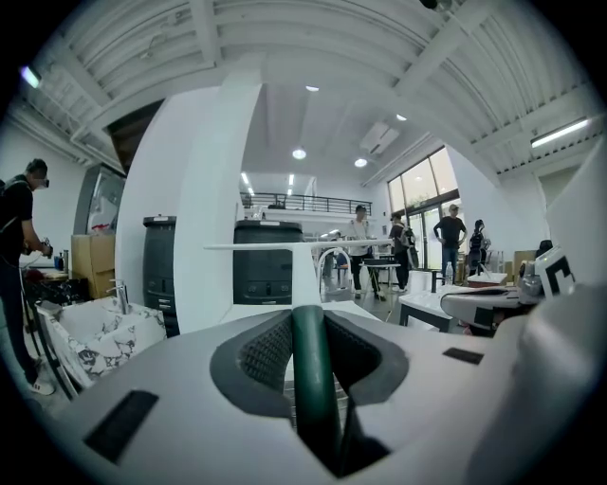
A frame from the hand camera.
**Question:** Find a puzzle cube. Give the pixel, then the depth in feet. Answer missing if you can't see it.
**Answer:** missing

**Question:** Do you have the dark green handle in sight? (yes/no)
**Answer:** Yes

